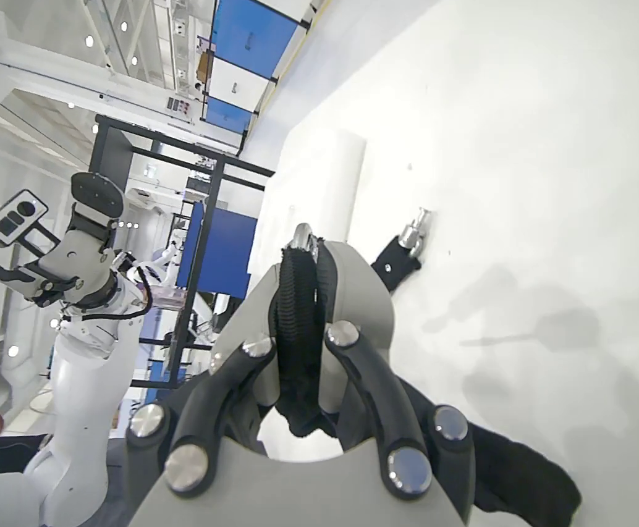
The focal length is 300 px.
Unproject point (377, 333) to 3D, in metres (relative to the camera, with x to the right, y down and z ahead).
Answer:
(0.018, 0.022, 0.093)

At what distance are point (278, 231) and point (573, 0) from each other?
450 mm

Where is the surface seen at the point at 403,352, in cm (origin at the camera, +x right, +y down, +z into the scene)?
(6.8, 7.4, 24.7)

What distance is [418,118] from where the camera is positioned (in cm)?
29.6

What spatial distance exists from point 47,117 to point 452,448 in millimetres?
7030

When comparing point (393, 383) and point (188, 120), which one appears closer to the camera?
point (393, 383)

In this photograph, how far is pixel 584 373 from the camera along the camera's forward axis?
0.442 feet

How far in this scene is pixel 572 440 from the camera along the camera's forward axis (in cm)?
13.2

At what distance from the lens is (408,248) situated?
259 mm

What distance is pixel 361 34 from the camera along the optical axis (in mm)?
1848

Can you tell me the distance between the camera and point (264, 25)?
2.987m

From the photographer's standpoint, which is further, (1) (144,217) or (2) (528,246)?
(1) (144,217)

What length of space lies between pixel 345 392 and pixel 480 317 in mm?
143

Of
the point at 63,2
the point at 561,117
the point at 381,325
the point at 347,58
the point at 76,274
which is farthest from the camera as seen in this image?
the point at 63,2

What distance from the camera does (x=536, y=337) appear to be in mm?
159

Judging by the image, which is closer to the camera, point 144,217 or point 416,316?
point 416,316

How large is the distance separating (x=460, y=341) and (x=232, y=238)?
2.139 m

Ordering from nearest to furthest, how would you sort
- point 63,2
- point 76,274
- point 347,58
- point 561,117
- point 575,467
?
1. point 575,467
2. point 561,117
3. point 76,274
4. point 347,58
5. point 63,2

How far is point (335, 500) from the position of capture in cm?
5.4

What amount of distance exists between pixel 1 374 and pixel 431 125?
675.8cm

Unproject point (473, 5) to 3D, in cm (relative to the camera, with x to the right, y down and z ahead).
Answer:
(13.8, -23.2, 25.3)

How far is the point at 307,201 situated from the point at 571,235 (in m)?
0.323

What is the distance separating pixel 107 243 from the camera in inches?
12.41
